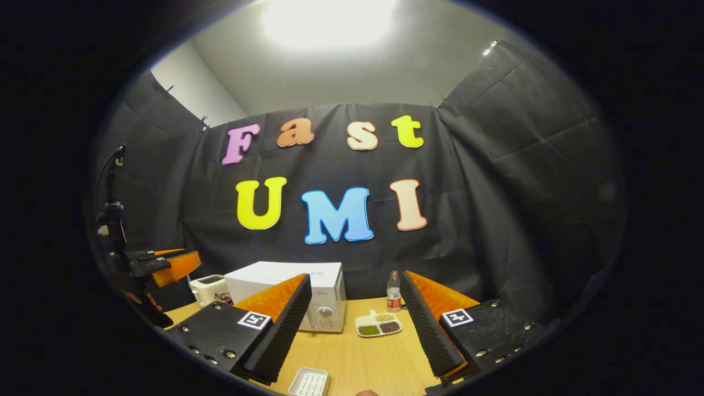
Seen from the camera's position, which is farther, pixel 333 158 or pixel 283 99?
pixel 283 99

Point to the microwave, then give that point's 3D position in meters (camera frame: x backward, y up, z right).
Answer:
(325, 291), at (-0.451, -0.299, -0.083)

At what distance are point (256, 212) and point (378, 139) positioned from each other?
0.838 metres

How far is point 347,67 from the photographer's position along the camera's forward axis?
5.062ft

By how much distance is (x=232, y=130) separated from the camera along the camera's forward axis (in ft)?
3.121

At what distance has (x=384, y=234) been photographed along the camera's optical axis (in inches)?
33.72

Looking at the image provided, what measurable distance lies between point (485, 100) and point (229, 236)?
5.285 feet

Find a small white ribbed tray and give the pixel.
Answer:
(309, 382)

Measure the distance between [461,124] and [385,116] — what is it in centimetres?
49.2

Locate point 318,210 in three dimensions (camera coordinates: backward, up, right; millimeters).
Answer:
(-877, -51, -180)

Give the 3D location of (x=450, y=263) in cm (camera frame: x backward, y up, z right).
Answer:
(-79.7, -37.6, 52.0)

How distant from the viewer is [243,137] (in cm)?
94.5

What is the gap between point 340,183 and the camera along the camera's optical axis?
0.911m

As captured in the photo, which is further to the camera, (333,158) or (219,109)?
(219,109)

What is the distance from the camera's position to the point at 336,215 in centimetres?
87.4

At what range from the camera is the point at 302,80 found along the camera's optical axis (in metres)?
1.740

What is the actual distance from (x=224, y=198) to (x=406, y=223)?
3.471 feet

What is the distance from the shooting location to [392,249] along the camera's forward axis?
836 mm

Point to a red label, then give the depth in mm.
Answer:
(394, 302), 574 mm
